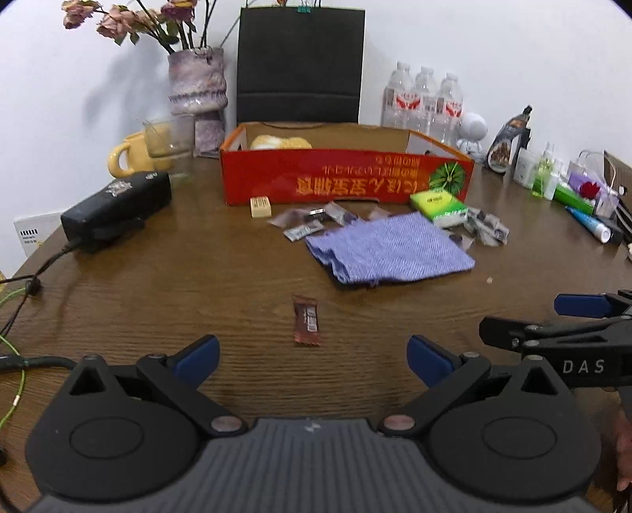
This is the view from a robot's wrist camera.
Query: Calculate the distance from the red cardboard box at pixel 347,179 to the green tissue pack at pixel 438,203. Round it.
Result: 0.11 metres
Query: Could you estimate how far the black bag at pixel 300,63 is from the camera? Round it.
Result: 0.48 metres
Query: camera to the yellow mug at pixel 128,155 distance pls
Round it.
Result: 0.43 metres
Query: Tell me the distance from the camera to the purple cloth at pixel 388,248. Round it.
Result: 0.25 metres
Query: How far does the spot at pixel 153,289 sit from the flower vase at pixel 197,88? Round it.
Result: 0.47 metres
Query: Would the spot at pixel 162,102 be farther from the viewpoint than the red cardboard box at pixel 347,179?
Result: Yep
Query: please estimate depth for the flower vase at pixel 197,88
Round it.
Result: 0.48 metres
